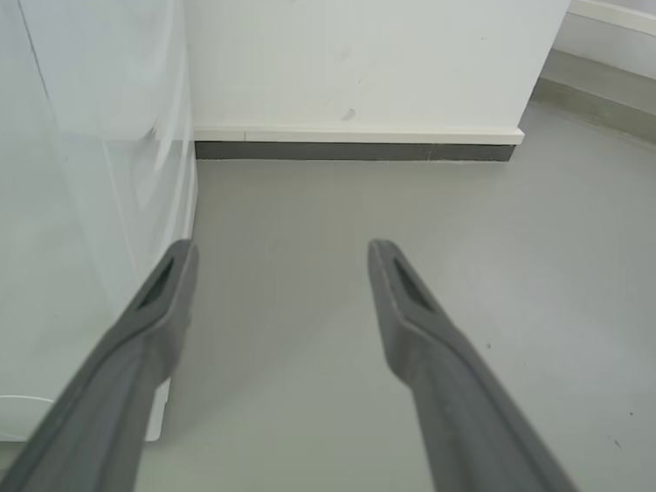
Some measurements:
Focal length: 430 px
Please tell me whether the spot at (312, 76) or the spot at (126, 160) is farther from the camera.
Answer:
the spot at (312, 76)
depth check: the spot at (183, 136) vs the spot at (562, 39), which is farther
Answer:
the spot at (562, 39)
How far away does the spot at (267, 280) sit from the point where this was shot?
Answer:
26.6 inches
